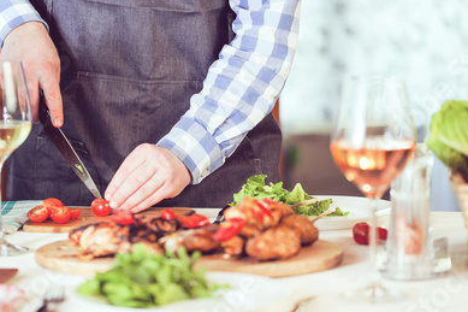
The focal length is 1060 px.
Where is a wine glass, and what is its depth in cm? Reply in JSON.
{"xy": [372, 151], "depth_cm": 109.3}
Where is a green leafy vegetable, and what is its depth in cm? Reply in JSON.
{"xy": [150, 280], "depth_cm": 101.2}
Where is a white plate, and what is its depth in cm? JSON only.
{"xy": [202, 308], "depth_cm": 98.4}
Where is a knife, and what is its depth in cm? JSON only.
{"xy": [66, 148], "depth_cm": 159.7}
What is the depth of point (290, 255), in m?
1.171
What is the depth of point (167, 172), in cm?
153.0
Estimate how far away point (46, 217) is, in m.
1.411
